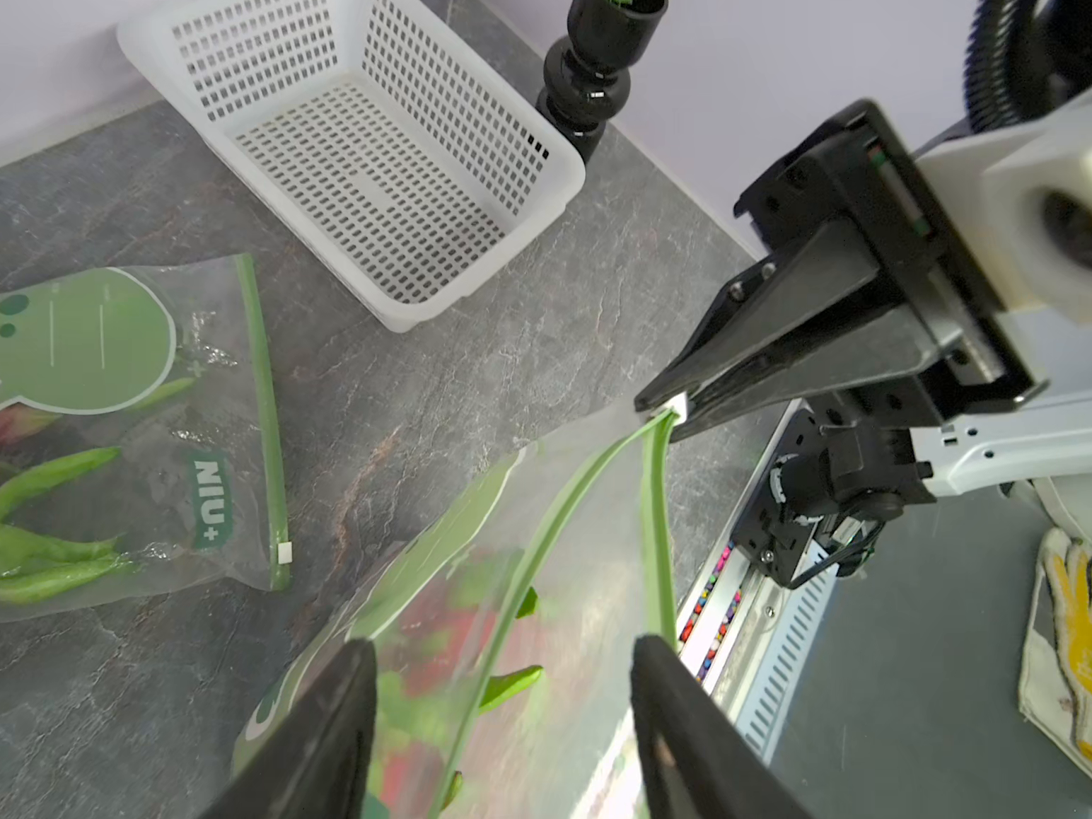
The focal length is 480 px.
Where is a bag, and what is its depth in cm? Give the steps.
Pixel: (49, 461)
Edge pixels: (17, 291), (51, 611)
Span in pixels = √((51 − 17)² + (611 − 291)²) = 322 px
Actual span ≈ 19.9 cm
Distance from the camera = focal length × actual span / span in pixels = 480 × 19.9 / 322 = 29.7 cm
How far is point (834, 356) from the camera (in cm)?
14.1
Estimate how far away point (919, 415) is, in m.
0.156
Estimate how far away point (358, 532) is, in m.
0.402
